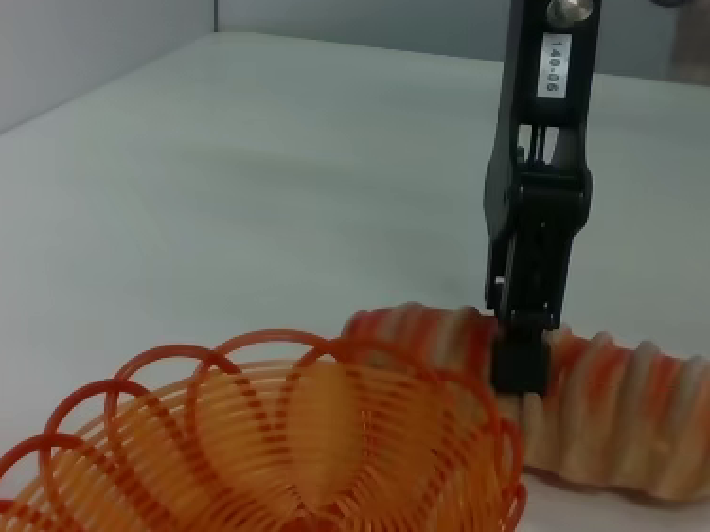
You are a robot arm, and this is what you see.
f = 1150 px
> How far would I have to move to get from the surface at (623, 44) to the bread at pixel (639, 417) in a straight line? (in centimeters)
52 centimeters
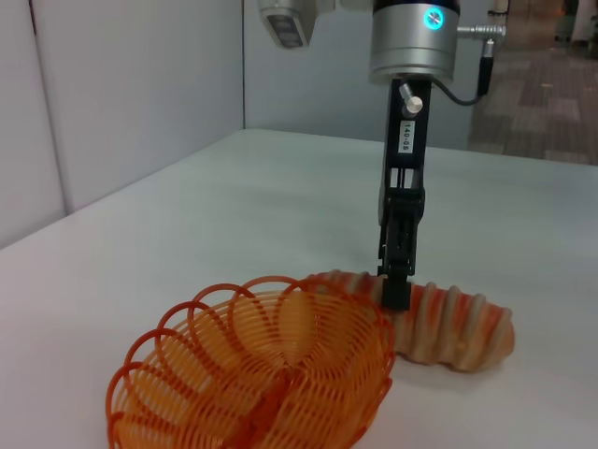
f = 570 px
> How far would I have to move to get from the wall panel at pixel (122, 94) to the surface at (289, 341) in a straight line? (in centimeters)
39 centimeters
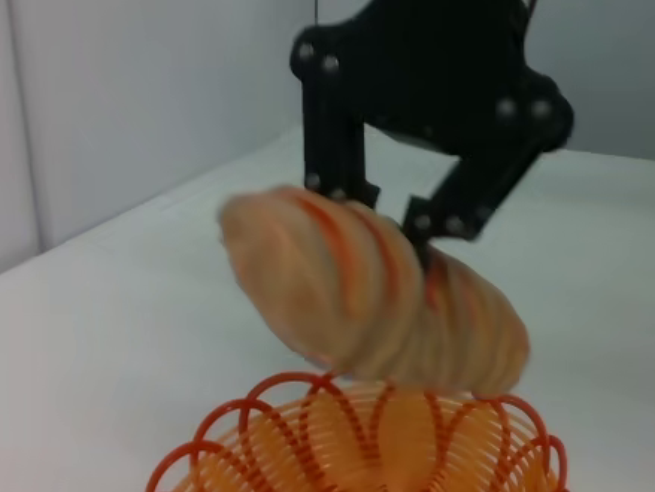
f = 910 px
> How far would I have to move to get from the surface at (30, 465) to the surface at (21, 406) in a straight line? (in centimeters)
5 centimeters
